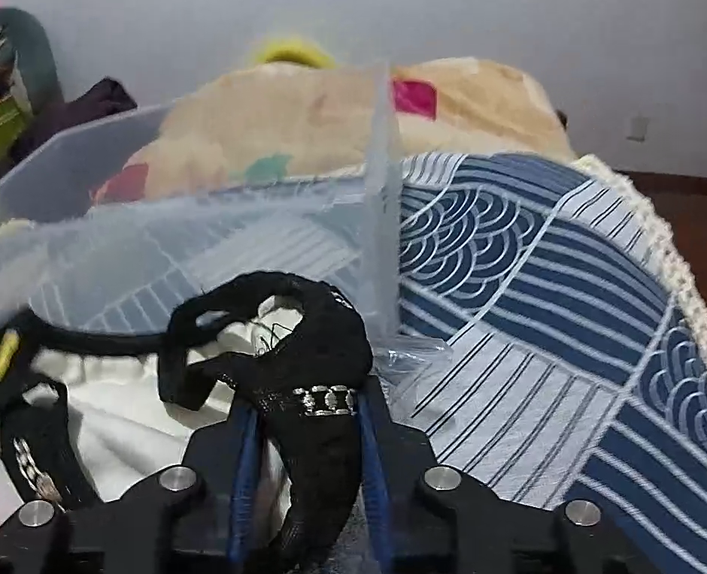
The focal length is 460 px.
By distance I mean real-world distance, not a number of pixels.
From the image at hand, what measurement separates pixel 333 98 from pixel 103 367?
0.208 meters

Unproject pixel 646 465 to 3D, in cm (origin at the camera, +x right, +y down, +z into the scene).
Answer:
(9.7, 5.8, 12.2)

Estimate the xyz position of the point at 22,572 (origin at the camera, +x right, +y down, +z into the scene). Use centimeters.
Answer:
(-4.8, 4.4, 4.6)

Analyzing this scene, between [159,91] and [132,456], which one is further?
[159,91]

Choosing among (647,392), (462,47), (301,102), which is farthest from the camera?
(462,47)

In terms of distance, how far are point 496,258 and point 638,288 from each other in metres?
0.069

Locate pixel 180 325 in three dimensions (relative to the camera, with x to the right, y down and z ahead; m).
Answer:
(-0.055, 0.013, 0.143)

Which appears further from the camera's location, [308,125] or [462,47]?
[462,47]

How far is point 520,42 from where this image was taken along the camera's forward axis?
1316mm

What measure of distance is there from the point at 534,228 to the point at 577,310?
5.5 cm

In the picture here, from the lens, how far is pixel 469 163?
26.9cm

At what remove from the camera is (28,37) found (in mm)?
1189

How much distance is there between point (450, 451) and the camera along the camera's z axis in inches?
5.94

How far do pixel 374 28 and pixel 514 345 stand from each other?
143.0cm

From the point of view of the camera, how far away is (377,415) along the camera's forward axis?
0.328ft

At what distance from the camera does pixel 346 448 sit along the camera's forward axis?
9.8cm

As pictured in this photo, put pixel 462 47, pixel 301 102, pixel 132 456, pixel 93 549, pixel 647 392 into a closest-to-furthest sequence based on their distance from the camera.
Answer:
pixel 93 549 → pixel 132 456 → pixel 647 392 → pixel 301 102 → pixel 462 47

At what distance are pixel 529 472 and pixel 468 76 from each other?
2.369 ft

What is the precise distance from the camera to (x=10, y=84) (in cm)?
122.3

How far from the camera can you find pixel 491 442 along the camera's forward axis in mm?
150

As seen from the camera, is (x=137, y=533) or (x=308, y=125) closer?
(x=137, y=533)

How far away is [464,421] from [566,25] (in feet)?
5.201

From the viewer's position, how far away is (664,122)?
142.5cm
